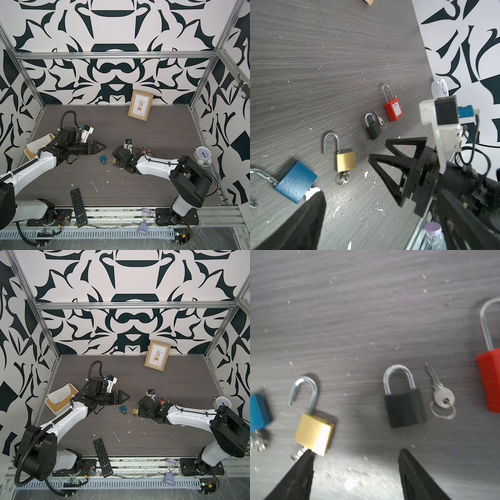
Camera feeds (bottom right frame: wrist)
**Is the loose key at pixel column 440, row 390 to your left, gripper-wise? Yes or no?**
No

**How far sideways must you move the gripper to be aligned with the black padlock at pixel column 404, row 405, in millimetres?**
42 to the right

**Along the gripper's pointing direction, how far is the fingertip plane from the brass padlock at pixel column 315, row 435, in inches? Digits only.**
1.4

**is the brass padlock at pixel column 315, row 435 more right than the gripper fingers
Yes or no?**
No

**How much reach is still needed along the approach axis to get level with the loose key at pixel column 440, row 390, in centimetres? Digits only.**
4.4

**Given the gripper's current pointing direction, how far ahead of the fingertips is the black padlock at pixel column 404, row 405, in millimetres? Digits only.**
34

